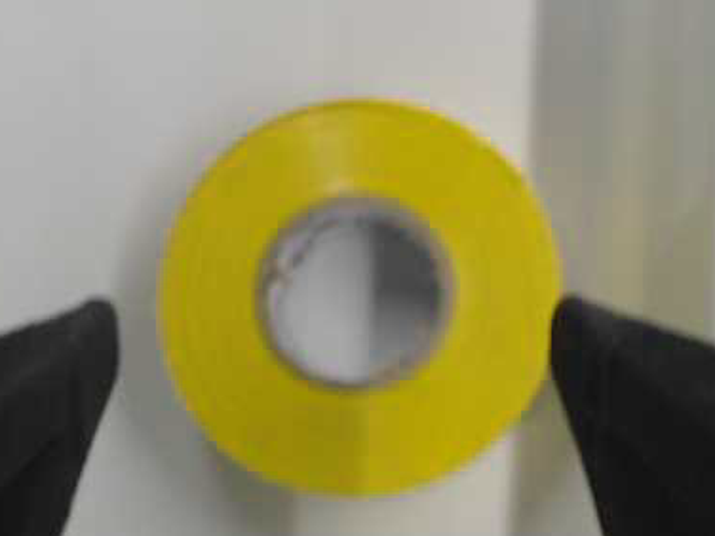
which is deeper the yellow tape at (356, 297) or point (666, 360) the yellow tape at (356, 297)
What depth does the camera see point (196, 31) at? 256 mm
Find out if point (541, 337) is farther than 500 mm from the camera no
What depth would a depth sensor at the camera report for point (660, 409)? 120 mm
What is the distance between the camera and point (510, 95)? 244 mm
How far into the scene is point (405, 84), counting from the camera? 248 mm
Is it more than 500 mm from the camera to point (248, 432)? no
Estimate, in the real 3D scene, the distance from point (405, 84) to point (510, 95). 21 mm
